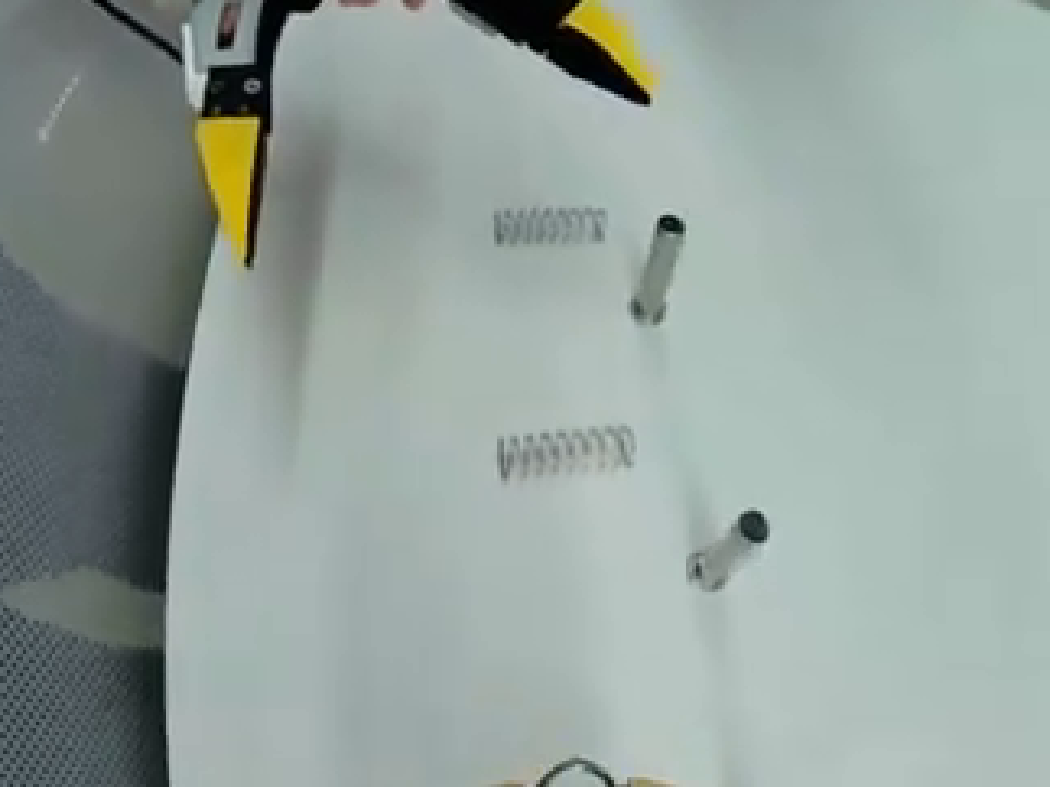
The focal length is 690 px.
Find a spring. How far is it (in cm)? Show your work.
Position in the image: (593, 450)
Endpoints: (497, 460), (636, 443)
Apparent size = sqrt((636 - 497)**2 + (460 - 443)**2) = 140 px
Physical size ~ 5.6 cm
Depth = focal length * physical size / apparent size = 690 * 5.6 / 140 = 27.6 cm
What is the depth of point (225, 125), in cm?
17.2
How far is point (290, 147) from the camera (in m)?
0.333
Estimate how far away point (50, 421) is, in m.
0.233
